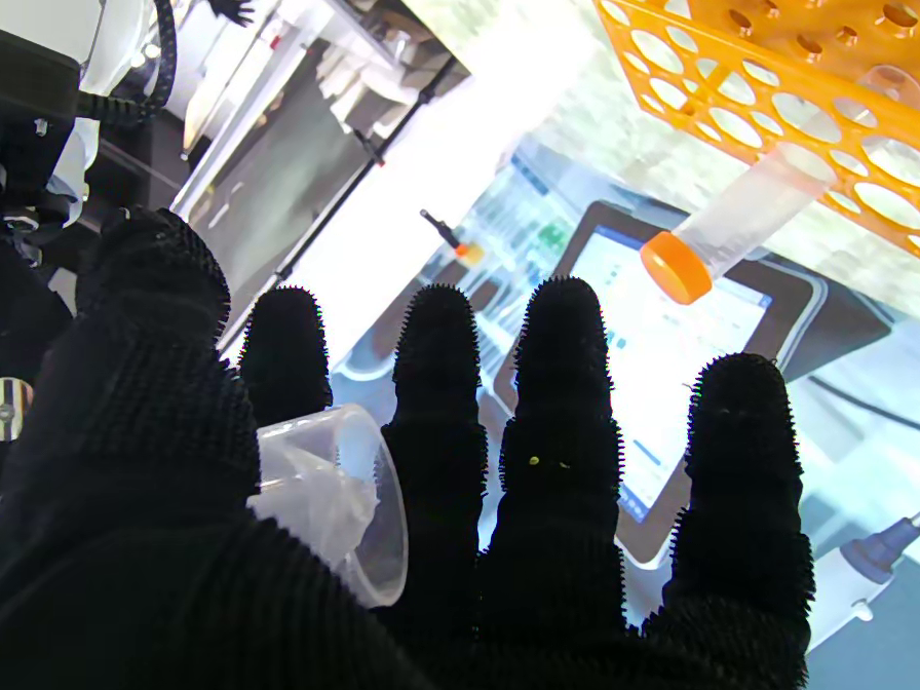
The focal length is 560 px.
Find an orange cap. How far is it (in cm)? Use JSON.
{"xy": [677, 268], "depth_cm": 24.6}
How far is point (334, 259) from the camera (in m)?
1.39
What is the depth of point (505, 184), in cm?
104.9
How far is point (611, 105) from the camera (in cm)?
53.8
